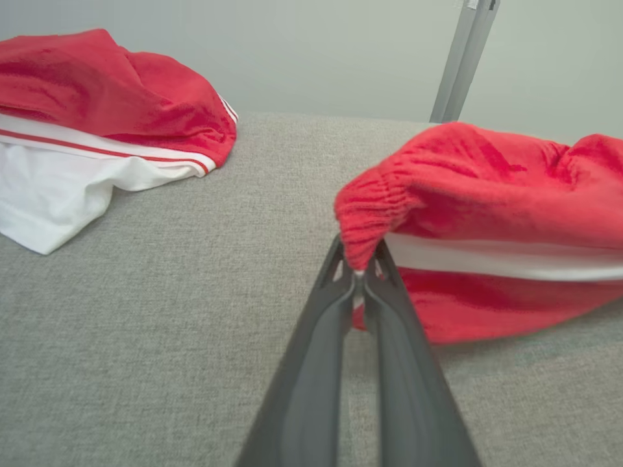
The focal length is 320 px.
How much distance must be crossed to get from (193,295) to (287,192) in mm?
100

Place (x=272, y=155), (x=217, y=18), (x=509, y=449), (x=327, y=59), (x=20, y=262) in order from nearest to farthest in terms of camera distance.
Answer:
(x=509, y=449) → (x=20, y=262) → (x=272, y=155) → (x=217, y=18) → (x=327, y=59)

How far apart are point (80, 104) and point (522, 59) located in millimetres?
752

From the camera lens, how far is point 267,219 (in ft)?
0.71

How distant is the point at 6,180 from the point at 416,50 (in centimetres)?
62.8

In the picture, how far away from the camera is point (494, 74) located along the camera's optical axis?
619mm

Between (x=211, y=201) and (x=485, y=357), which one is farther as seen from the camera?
(x=211, y=201)

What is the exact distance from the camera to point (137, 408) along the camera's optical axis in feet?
0.45

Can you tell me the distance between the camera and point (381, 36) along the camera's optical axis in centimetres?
56.4

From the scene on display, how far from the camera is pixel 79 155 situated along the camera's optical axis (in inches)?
9.65

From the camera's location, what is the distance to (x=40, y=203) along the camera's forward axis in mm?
205

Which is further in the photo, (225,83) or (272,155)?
(225,83)

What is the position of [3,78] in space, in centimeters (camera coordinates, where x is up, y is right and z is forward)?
(9.7, -19.3, 20.6)

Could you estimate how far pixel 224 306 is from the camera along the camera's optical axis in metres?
0.17

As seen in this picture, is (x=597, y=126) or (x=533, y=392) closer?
(x=533, y=392)

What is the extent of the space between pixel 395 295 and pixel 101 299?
160mm

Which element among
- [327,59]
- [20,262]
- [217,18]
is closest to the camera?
[20,262]

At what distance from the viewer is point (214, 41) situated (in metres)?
0.57

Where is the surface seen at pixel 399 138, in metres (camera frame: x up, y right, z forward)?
(0.100, 0.092, 0.322)

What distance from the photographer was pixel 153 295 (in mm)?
174

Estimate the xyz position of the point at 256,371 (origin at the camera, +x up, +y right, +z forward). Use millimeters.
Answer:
(-62, -24, 148)

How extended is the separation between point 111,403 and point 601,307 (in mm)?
260

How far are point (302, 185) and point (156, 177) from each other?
0.10 metres
